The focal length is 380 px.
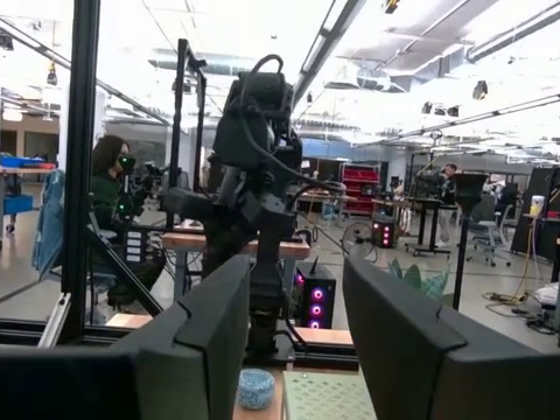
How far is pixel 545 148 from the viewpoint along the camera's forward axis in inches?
204.11

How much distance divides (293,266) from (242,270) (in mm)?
2019

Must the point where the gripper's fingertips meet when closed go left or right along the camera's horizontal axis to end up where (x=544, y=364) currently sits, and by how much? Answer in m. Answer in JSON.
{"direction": "right", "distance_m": 0.022}

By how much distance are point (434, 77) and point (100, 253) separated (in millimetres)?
5071

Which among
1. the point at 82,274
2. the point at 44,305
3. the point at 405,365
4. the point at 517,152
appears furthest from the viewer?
the point at 517,152

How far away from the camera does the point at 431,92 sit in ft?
17.239

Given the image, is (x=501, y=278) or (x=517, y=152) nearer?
(x=501, y=278)

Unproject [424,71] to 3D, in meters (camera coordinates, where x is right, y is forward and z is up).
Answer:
(1.874, 4.978, 1.805)

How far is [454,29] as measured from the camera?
12.783 ft

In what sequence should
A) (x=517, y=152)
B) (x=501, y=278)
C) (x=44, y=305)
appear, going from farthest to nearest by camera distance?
1. (x=517, y=152)
2. (x=501, y=278)
3. (x=44, y=305)

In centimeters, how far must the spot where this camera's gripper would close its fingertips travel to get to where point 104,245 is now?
65.7

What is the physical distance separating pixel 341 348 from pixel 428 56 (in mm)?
4749

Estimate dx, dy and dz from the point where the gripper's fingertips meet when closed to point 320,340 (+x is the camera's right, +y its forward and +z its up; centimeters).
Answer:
(7.8, 70.0, -25.9)

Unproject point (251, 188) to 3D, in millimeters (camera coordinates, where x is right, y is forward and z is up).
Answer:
(-38, 494, 28)

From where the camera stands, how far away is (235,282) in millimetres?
85

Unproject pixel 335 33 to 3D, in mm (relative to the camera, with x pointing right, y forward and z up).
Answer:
(420, 2888, 1350)

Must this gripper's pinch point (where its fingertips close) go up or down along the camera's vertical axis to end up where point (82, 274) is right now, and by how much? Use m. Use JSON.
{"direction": "down", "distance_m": 0.102}

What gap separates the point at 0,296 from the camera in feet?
9.080

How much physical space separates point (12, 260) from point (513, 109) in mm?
6095

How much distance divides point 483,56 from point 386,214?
2525mm

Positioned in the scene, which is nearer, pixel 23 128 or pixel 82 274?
pixel 82 274

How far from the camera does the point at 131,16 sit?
3.891 metres

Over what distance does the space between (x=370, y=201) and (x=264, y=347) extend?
5.113m

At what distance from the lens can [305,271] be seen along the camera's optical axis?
2.911 m

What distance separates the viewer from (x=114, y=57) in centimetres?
463.5

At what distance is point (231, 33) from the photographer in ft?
13.802
